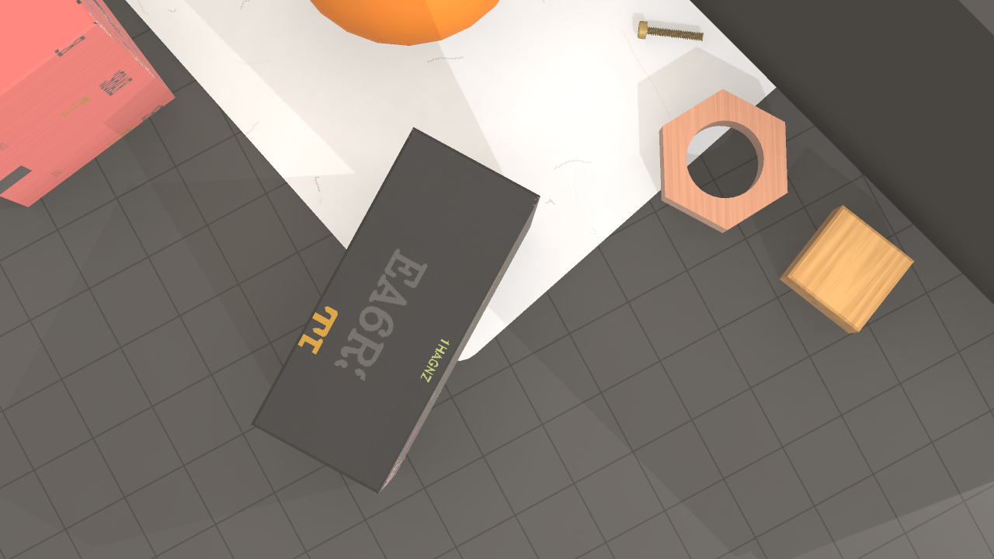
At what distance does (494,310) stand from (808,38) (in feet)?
0.544

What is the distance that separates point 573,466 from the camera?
99.9 centimetres

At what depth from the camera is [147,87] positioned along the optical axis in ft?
3.098

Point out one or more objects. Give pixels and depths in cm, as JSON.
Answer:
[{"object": "nut", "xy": [743, 121], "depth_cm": 98.1}, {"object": "bolt", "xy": [666, 32], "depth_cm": 99.9}]

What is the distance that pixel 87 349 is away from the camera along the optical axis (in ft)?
3.278

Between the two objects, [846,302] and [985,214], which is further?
[846,302]

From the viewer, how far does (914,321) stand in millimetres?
1001

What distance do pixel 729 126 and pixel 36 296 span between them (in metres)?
0.228

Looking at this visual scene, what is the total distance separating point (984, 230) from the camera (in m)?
0.902

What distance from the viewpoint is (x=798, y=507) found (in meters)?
0.999

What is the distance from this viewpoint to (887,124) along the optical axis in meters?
0.890

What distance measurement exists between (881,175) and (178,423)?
0.236 meters

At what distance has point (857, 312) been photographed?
3.191 feet

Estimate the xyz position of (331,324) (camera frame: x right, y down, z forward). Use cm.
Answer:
(-4.4, 1.2, 82.9)

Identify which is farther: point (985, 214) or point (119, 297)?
point (119, 297)

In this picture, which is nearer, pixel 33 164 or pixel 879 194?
pixel 33 164

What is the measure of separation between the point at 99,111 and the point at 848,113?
0.728 ft

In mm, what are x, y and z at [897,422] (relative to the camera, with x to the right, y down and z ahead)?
(128, 46, 1000)
